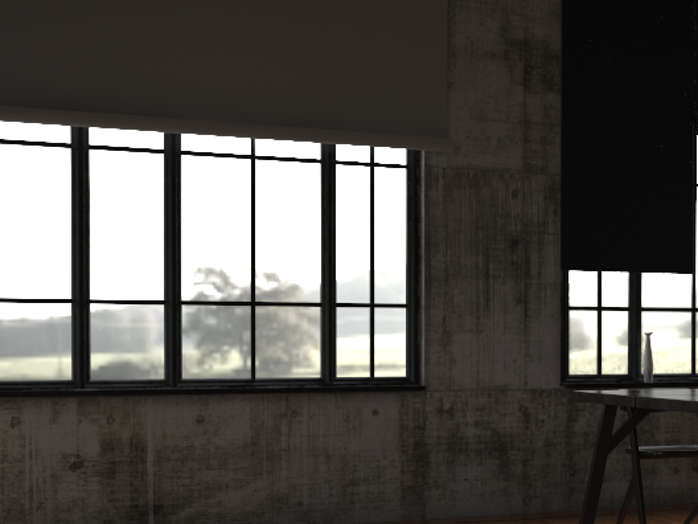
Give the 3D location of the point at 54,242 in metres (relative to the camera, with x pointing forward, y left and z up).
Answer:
(8.06, 1.95, 0.12)

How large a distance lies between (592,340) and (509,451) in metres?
1.17

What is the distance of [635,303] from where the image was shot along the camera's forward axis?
9329 millimetres

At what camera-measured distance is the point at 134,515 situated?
7986 millimetres

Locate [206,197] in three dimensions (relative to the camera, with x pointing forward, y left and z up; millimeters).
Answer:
(8384, 982, 438)

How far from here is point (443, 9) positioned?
29.1 ft

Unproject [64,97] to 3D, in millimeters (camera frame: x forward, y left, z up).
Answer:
(8002, 1848, 1062)

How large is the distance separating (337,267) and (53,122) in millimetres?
2172

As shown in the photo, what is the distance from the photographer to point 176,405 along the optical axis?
26.6 feet

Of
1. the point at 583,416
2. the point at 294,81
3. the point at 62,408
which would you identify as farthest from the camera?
the point at 583,416

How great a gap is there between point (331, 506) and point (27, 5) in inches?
155

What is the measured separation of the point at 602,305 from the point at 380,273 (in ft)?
6.20

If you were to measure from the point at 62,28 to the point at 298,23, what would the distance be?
5.22 ft

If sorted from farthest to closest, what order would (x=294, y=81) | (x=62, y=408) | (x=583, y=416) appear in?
(x=583, y=416) > (x=294, y=81) > (x=62, y=408)

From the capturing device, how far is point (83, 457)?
26.0 ft

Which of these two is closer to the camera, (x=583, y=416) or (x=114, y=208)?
(x=114, y=208)

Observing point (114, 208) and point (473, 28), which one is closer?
point (114, 208)

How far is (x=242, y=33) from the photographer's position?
27.5 feet

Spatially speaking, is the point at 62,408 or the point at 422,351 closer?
the point at 62,408

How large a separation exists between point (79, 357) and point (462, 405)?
9.10 ft

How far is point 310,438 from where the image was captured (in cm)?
838

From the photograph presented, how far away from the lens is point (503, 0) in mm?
9056

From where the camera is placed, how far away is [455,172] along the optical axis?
29.0ft
